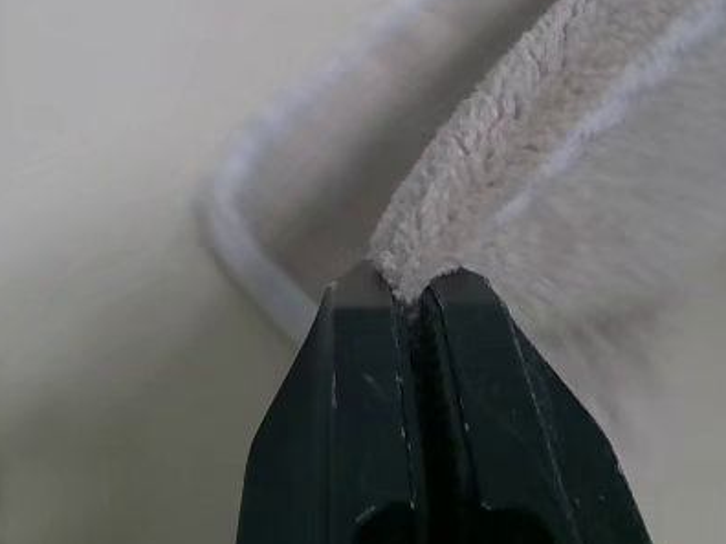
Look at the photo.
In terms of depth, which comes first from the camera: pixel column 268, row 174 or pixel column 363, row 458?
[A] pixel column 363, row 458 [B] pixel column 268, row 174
A

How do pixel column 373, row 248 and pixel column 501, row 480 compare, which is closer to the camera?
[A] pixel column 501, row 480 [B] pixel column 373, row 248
A

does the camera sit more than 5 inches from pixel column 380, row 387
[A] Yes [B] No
B

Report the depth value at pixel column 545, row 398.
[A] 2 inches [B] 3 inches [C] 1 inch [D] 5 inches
B

